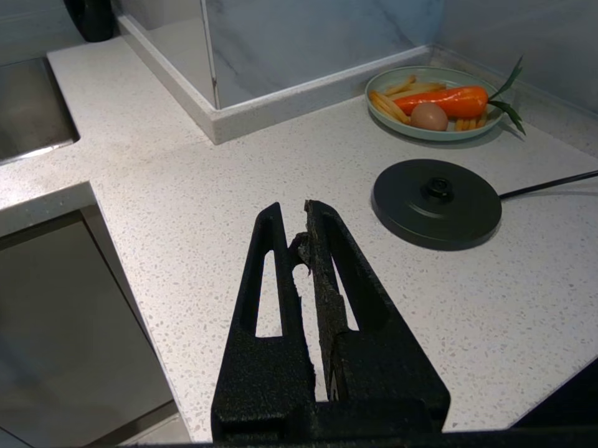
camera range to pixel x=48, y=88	829 mm
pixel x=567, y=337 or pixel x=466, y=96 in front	pixel x=567, y=337
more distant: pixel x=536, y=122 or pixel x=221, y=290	pixel x=536, y=122
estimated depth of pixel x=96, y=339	720 mm
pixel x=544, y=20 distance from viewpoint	554 mm
